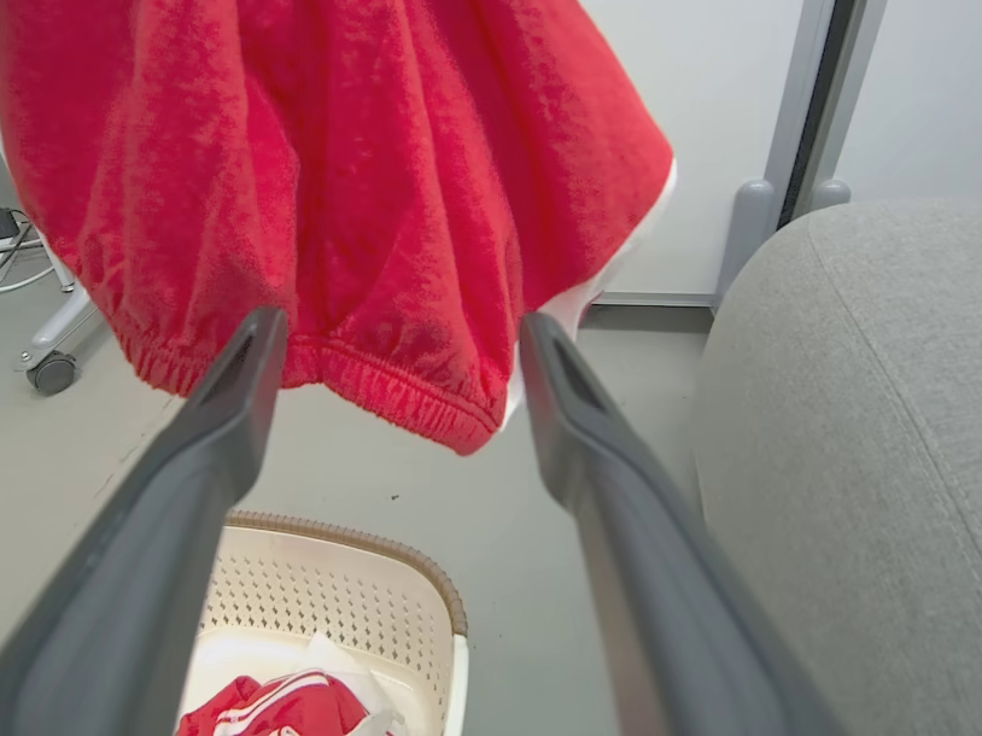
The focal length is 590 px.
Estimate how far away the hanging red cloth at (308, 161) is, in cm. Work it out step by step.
True size ≈ 17.6 cm
Opposite edges: (7, 161), (673, 161)
Size in the image = 673 - 7 = 666 px
Depth = focal length * true size / size in the image = 590 * 17.6 / 666 = 15.6 cm
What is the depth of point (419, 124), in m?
0.14
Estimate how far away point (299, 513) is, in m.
0.65
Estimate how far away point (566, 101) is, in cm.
15.2
